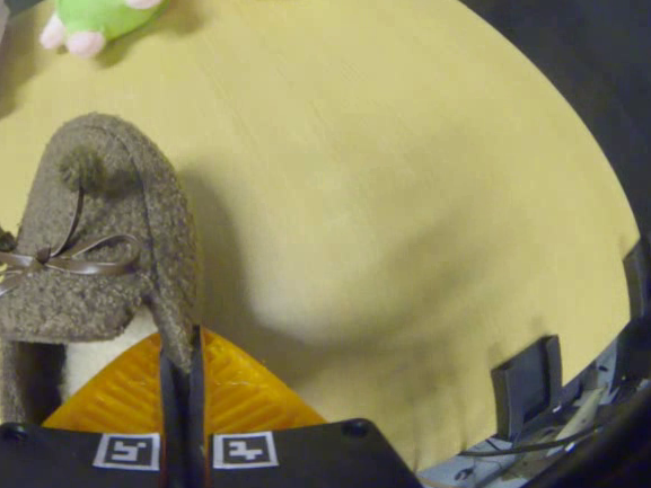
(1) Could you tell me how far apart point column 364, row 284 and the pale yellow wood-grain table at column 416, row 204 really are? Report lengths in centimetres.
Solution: 8 centimetres
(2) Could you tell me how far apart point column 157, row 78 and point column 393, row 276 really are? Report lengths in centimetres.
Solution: 30 centimetres
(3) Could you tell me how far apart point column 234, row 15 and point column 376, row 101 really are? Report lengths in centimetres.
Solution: 20 centimetres
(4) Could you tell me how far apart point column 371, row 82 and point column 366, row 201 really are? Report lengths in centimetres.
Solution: 14 centimetres
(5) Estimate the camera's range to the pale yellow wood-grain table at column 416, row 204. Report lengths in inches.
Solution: 11 inches
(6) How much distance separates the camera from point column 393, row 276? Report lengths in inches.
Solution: 11 inches
